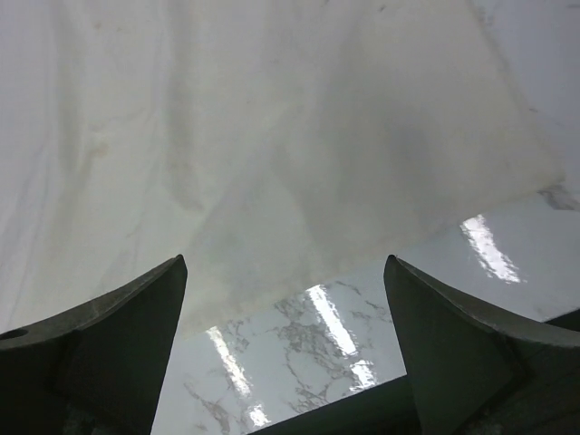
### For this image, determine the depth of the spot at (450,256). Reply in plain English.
Looking through the camera, the spot at (450,256) is about 7.8 inches away.

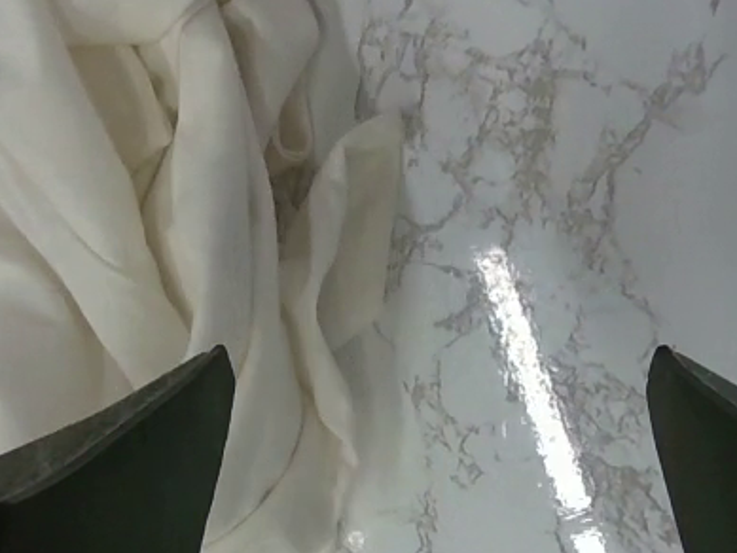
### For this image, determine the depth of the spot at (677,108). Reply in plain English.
Looking through the camera, the spot at (677,108) is about 8.1 inches away.

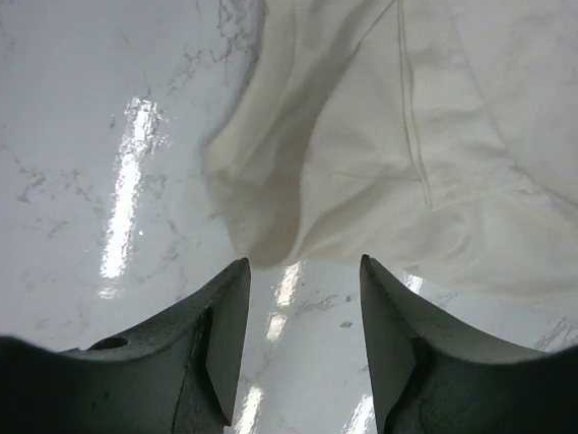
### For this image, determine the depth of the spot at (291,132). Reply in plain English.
Looking through the camera, the spot at (291,132) is about 11.5 inches away.

